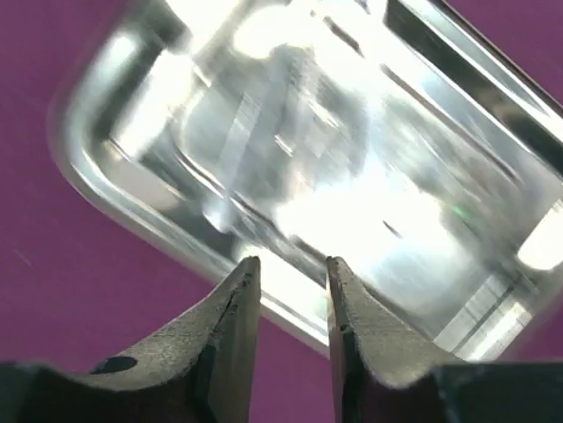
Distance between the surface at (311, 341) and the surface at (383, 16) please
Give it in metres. 0.165 metres.
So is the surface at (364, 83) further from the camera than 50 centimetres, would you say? No.
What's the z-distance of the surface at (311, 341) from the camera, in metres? 0.251 metres.
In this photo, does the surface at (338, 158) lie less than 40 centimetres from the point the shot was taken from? Yes.
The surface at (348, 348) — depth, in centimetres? 8.2 centimetres.
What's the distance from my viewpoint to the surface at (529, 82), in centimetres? 21.0 centimetres.
